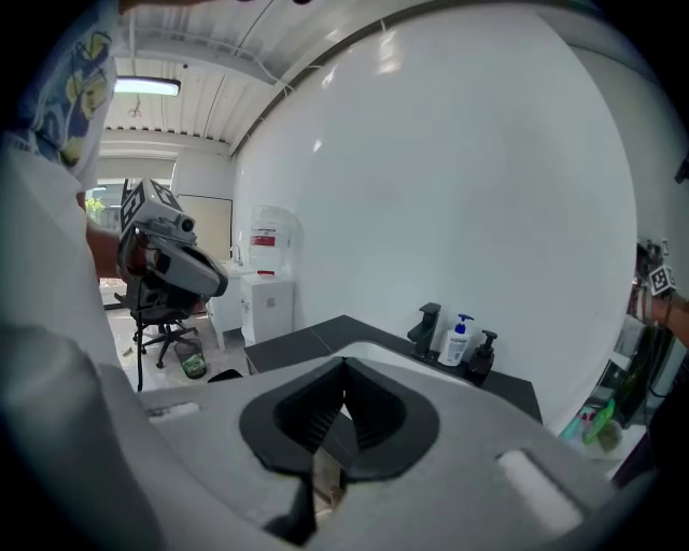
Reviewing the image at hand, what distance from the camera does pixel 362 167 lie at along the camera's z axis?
26.30 inches

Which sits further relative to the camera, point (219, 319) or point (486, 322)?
point (219, 319)

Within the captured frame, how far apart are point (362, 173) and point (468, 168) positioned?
1.455 ft

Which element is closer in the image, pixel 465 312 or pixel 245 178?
pixel 465 312

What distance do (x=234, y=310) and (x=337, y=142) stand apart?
1629 mm

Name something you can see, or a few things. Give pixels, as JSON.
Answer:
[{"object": "office chair", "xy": [163, 316]}]

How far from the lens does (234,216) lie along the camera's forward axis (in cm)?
231.4

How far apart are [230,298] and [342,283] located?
121.7cm

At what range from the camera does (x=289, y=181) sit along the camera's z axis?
108.7 centimetres

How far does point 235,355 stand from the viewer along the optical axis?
1.29 m

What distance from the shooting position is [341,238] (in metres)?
0.78

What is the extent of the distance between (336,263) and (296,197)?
59.7 centimetres

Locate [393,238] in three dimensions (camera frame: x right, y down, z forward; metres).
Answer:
(0.187, -0.153, 0.606)

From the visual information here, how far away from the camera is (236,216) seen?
2194mm

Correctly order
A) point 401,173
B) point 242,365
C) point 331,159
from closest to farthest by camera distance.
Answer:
point 401,173 → point 331,159 → point 242,365

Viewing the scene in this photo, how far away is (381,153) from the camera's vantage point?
23.44 inches

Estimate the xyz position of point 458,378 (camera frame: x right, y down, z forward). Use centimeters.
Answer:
(33.0, 29.4, 37.3)

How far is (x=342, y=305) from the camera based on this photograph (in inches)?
31.66
